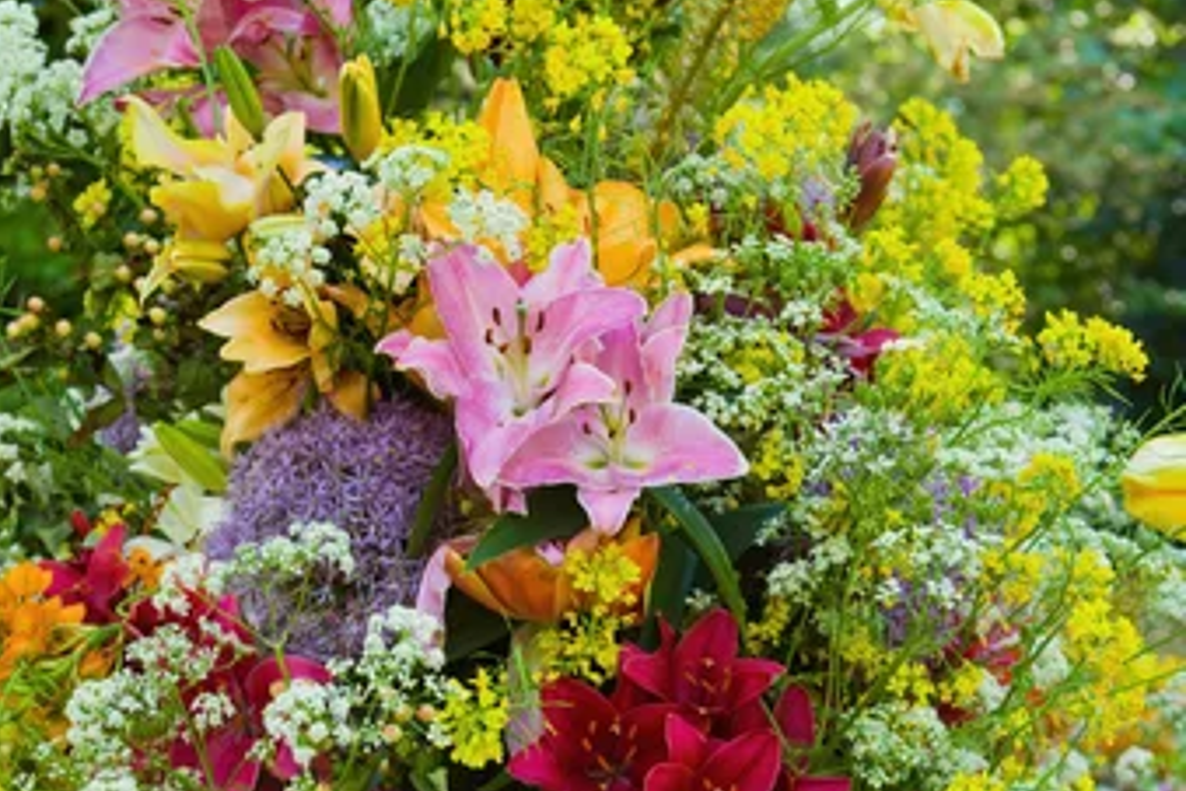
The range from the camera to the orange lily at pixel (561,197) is 2.18 m.
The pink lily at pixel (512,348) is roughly 0.13 m across.
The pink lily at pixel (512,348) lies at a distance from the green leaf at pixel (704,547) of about 0.17 m.
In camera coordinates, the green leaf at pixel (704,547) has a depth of 2.07 m.
